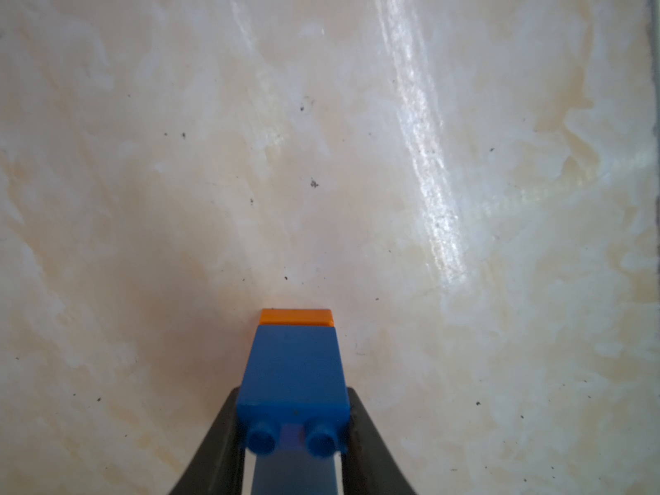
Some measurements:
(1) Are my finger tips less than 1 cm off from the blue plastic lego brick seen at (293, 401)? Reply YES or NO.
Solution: NO
